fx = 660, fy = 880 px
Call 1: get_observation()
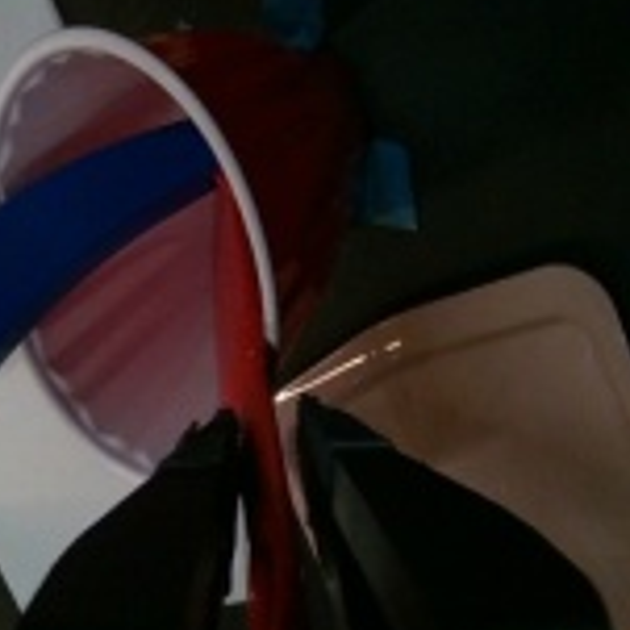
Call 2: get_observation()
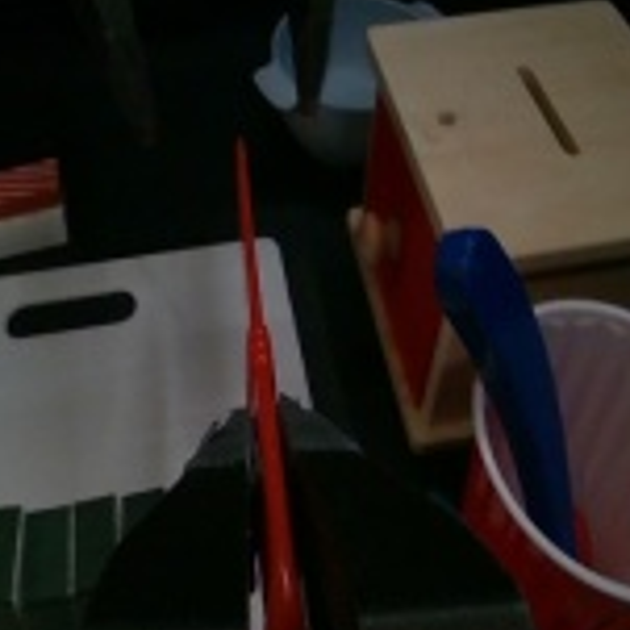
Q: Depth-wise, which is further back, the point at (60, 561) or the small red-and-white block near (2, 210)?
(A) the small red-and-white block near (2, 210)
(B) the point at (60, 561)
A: A
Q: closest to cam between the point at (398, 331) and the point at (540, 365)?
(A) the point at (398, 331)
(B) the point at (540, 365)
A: B
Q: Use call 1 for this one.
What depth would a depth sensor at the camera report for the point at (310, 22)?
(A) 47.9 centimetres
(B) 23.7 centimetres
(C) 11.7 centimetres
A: B
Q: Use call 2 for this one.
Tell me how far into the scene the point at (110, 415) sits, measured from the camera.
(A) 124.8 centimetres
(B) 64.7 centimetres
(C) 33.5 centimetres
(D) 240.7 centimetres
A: C
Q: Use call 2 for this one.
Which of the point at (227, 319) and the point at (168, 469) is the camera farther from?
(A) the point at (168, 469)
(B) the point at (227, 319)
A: B
